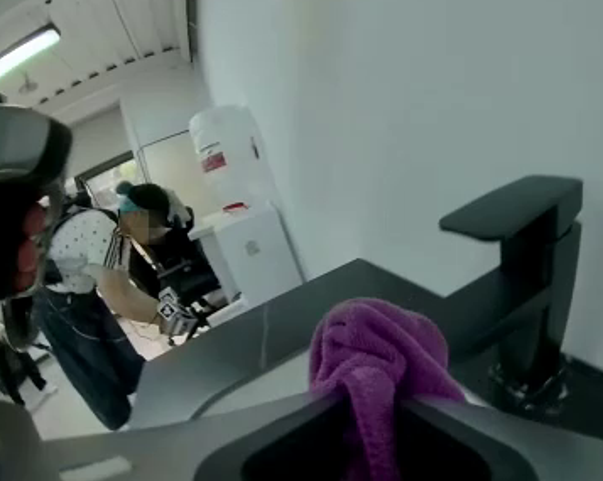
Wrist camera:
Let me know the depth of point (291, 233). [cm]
113.9cm

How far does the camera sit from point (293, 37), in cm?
48.2cm

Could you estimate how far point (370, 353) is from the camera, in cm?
9.0cm

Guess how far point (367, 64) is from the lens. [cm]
30.5cm

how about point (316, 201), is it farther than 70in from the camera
No

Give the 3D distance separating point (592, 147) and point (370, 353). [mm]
202mm

